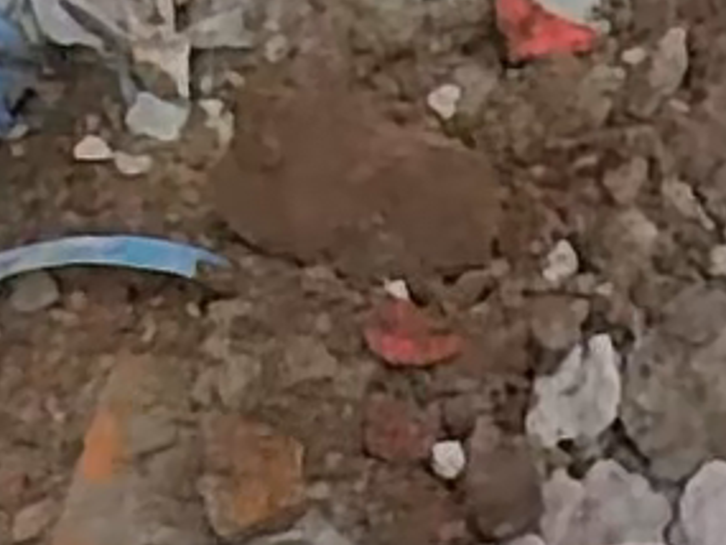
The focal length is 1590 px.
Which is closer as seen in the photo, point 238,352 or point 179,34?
point 238,352

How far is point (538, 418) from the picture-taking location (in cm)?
45.1

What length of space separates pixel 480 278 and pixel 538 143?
44mm

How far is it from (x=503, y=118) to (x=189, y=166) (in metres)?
0.105

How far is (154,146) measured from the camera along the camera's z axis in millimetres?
527

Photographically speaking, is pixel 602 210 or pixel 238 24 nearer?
pixel 602 210

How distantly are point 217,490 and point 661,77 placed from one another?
0.606 ft

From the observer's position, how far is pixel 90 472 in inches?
18.55

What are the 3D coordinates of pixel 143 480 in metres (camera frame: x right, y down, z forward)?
(-0.064, 0.060, 0.459)

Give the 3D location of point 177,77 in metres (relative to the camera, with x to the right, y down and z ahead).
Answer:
(-0.062, -0.065, 0.527)

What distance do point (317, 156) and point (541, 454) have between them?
0.368ft

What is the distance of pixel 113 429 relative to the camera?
482mm

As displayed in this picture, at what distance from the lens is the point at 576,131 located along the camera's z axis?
0.483 meters

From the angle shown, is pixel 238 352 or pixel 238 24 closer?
pixel 238 352

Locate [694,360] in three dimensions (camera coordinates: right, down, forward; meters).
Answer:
(0.093, 0.025, 0.458)

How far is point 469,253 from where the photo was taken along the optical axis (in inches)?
18.94

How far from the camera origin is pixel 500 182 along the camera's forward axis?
486mm

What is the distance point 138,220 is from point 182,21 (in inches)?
2.75

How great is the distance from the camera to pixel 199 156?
52.1 centimetres

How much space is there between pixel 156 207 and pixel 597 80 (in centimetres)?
14.7

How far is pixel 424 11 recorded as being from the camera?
1.764 feet
